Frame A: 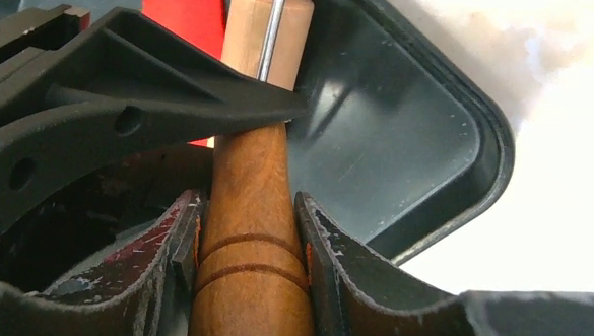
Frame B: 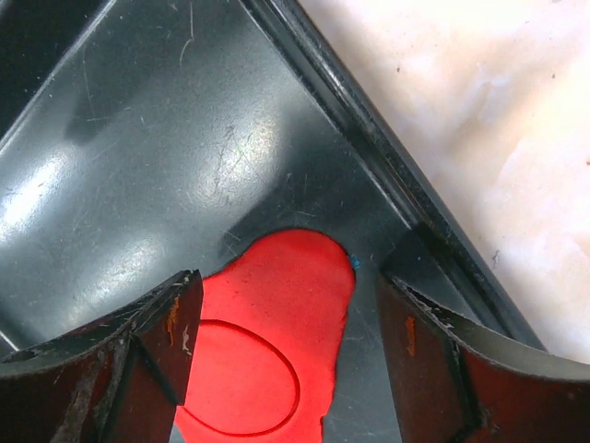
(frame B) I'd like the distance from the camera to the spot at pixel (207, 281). Maybe 16.7 centimeters.
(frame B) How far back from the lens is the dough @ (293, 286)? About 15.9 centimeters from the camera.
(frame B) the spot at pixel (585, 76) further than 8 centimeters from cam yes
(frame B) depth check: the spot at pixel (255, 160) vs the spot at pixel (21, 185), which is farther The spot at pixel (21, 185) is more distant.
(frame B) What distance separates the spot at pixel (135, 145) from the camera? I'd say 15.5 centimeters.
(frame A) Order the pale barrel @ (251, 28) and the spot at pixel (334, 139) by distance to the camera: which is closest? It's the pale barrel @ (251, 28).
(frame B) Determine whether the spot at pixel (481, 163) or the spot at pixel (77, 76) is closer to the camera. The spot at pixel (481, 163) sits closer.
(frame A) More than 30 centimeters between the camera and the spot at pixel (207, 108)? no
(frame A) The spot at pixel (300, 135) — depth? Roughly 26.3 centimeters from the viewpoint.
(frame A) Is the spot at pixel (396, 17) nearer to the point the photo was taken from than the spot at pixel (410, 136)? yes
